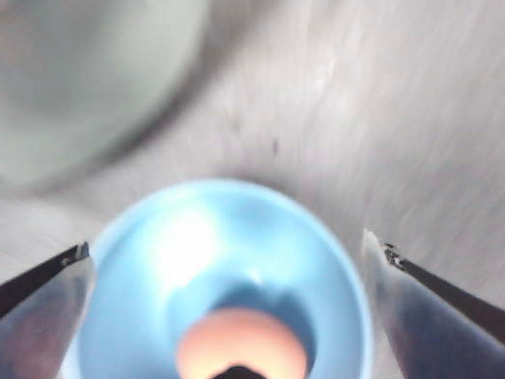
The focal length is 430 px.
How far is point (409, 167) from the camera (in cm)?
24.2
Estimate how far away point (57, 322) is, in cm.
10.8
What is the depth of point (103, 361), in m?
0.18
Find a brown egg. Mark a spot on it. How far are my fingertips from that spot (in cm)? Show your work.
Where the fingertips would meet: pixel (231, 253), depth: about 13.4 cm
Brown egg: pixel (246, 337), depth: about 18.6 cm
Forward = object depth - fingertip depth = 18.6 - 13.4 = 5.2 cm
Right of the fingertips: about 0.7 cm
Down from the fingertips: about 4.6 cm
Distance = sqrt(forward^2 + right^2 + down^2) = sqrt(5.2^2 + 0.7^2 + 4.6^2) = 7.0 cm
